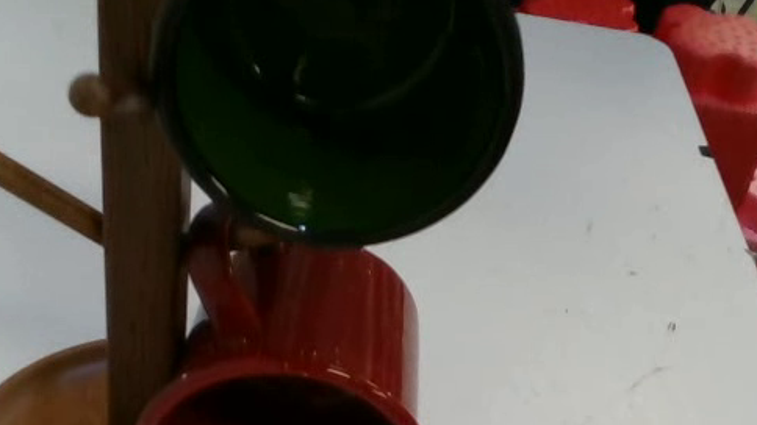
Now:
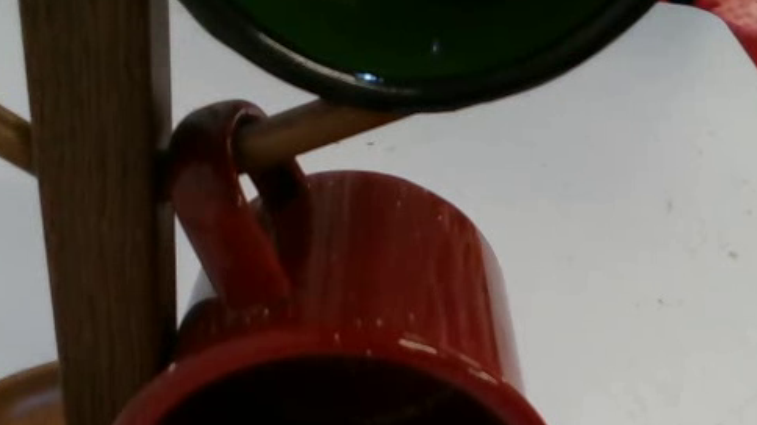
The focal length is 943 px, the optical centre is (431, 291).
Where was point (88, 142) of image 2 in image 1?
[138, 233]
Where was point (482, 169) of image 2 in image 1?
hidden
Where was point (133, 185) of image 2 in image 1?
[164, 258]
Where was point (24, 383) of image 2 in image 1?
[69, 357]
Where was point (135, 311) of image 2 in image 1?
[160, 332]
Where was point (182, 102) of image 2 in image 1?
hidden
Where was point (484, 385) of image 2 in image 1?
[376, 397]
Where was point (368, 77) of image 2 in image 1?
[306, 227]
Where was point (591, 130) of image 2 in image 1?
[536, 155]
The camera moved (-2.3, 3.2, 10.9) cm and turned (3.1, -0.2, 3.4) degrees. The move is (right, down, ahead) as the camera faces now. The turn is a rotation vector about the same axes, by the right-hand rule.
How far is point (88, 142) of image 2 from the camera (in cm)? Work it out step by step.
In image 1: (138, 233)
Lens distortion: small
Without the rotation = (138, 233) rotated by (-3.1, 0.2, -3.4) degrees = (141, 301)
Parallax in y = 301 - 142 = 159 px
Pixels from centre = 301 - 291 = 10 px
Depth = (focal length × move down - pixels from centre × move ahead) / parallax = (943 × 3.2 - 10 × 10.9) / 159 = (3017.6 - 109) / 159 = 2908.6 / 159 = 18.3 cm
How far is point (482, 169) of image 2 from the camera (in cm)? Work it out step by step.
In image 1: hidden, so can't triangulate
Estimated depth ≈ 50.8 cm
